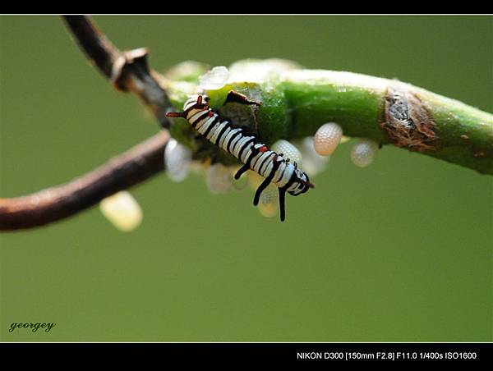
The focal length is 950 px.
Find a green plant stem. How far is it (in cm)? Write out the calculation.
Position in the image: (361, 112)
Endpoints: (169, 84), (492, 134)
Apparent span = sqrt((492 - 169)**2 + (134 - 84)**2) = 327 px
Actual span ~ 1.5 cm
Depth = focal length * actual span / apparent span = 950 * 1.5 / 327 = 4.4 cm
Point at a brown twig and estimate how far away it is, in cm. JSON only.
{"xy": [121, 66], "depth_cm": 5.0}
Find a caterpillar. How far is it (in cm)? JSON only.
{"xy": [246, 150], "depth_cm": 4.5}
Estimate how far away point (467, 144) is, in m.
0.04
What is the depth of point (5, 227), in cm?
4.9
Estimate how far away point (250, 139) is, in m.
0.04
